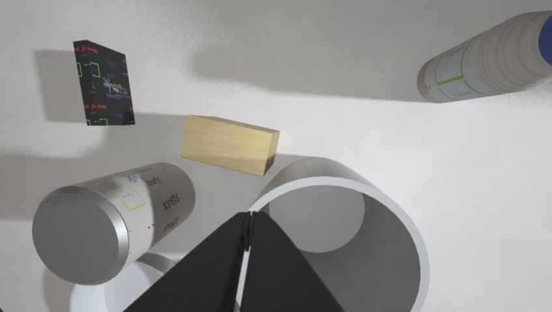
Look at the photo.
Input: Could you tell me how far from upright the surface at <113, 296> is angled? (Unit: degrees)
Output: 90
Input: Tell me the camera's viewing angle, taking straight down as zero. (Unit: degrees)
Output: 10
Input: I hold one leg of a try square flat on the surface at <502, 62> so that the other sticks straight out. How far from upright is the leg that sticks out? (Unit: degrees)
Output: 71
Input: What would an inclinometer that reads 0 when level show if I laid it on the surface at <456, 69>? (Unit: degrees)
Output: 90
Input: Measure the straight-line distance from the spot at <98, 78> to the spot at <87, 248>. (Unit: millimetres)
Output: 150
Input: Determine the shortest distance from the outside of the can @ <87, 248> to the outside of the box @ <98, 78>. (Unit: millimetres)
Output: 47
